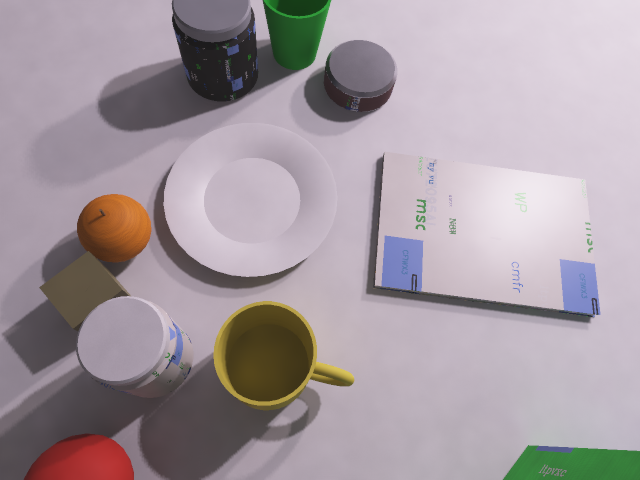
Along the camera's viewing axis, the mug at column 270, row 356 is 0.453 meters out.
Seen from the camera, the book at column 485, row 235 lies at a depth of 0.511 meters.
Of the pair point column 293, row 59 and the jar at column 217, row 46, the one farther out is point column 293, row 59.
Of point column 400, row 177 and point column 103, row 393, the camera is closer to point column 103, row 393.
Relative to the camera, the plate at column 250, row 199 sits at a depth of 0.513 meters.
